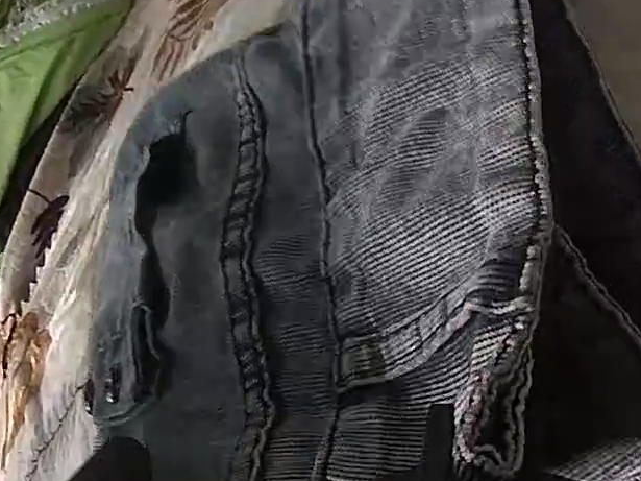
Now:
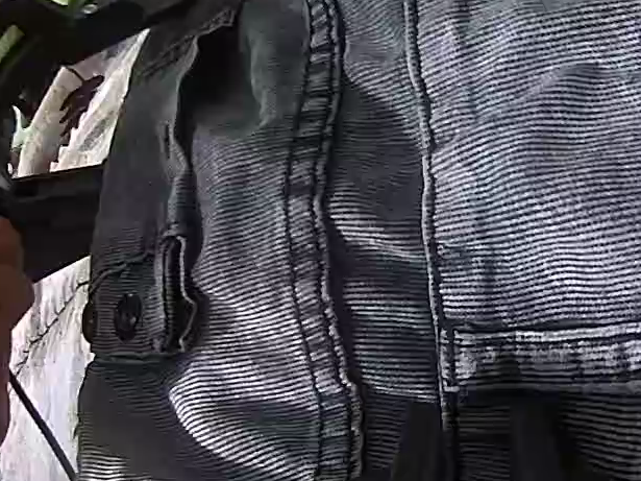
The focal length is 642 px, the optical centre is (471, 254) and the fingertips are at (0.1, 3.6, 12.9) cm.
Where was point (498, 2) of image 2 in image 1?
[368, 76]
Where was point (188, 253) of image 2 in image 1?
[153, 318]
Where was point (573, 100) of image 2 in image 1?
[426, 138]
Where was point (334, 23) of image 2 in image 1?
[256, 118]
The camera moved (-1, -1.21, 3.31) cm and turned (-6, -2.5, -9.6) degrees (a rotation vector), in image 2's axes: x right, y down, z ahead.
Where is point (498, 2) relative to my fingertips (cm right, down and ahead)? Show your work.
Match in image 1: (368, 76)
Lens distortion: too large to triangulate
Depth ≈ 12.9 cm
Right of the camera ≈ 0.6 cm
Down from the camera ≈ -5.3 cm
Offset = (right, down, depth) - fingertips = (0.6, -5.3, 12.9) - (0.1, 3.6, 12.9) = (0.5, -8.9, 0.0) cm
Would closing now pinch that exact spot? no
